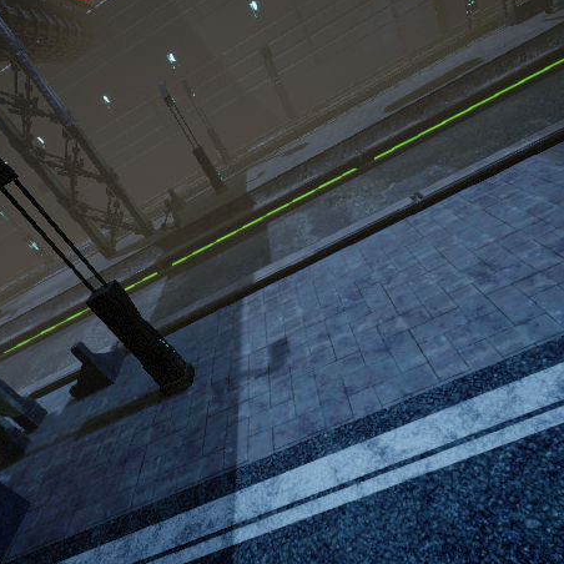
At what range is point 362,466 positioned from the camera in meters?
4.73

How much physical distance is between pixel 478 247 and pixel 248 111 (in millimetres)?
27725

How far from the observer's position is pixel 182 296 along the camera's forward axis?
15257 millimetres

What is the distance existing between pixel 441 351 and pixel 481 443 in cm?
156

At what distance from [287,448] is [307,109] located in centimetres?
3008

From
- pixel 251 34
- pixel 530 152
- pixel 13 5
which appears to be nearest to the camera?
pixel 530 152

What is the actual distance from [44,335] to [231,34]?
76.4ft

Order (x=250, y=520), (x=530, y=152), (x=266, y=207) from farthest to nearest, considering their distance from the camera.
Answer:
(x=266, y=207)
(x=530, y=152)
(x=250, y=520)

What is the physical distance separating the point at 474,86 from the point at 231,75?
18.4m

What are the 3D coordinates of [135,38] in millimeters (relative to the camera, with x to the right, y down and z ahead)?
(-9975, -16514, 28400)

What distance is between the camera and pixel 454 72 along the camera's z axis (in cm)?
1841

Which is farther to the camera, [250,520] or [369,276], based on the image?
[369,276]

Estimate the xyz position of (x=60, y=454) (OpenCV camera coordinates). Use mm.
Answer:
(-4612, 3620, 8157)

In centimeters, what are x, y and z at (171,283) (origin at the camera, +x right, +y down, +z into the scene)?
(-468, 13, 1704)

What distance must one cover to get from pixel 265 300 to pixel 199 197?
51.4 feet

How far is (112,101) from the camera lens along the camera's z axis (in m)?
30.2

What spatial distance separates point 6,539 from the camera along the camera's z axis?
6.60 m

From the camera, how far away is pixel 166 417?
24.5ft

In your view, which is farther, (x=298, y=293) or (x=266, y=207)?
(x=266, y=207)

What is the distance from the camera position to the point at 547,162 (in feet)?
27.7

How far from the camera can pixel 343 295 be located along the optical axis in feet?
26.3

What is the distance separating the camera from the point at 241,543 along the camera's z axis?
4.64 metres

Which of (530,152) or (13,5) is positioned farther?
(13,5)
